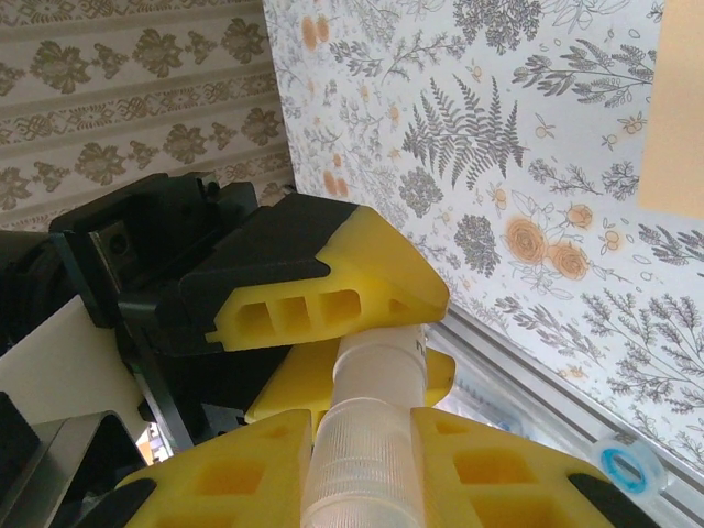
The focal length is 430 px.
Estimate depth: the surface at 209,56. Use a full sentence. The distance between the lens and the surface at 209,56 is 69.4 centimetres.
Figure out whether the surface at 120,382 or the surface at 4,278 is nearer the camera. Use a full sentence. Of the surface at 4,278 and the surface at 120,382, the camera is closer to the surface at 120,382.
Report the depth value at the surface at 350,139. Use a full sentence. The range from the camera to the surface at 350,139 is 54.7 centimetres.
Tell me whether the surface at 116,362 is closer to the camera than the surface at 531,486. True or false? False.
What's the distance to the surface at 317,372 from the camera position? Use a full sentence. The surface at 317,372 sits 14.0 centimetres from the camera.
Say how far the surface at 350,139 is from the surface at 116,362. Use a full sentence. Taking depth into account, the surface at 350,139 and the surface at 116,362 are 46.1 centimetres apart.
